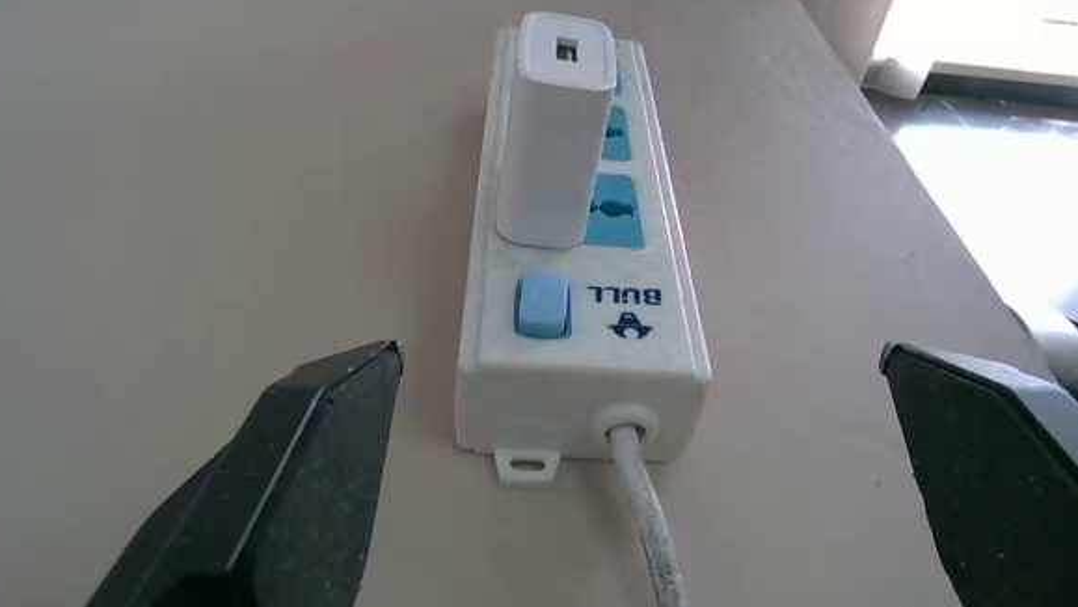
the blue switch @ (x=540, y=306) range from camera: 0.16 metres
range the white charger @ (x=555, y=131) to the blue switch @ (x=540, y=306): 0.04 metres
